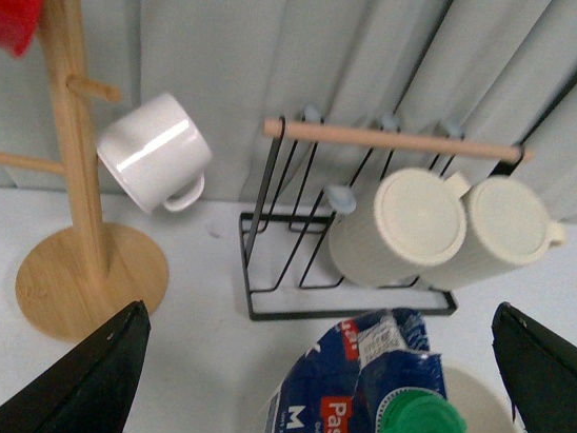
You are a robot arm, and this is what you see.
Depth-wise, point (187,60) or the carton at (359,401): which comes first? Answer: the carton at (359,401)
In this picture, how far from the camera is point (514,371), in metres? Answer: 0.093 m or so.
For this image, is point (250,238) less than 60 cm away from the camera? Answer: Yep.
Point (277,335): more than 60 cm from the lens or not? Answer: Nope.
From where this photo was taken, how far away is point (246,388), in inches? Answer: About 13.8 in.
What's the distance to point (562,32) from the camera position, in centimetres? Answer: Close to 35.2 cm.
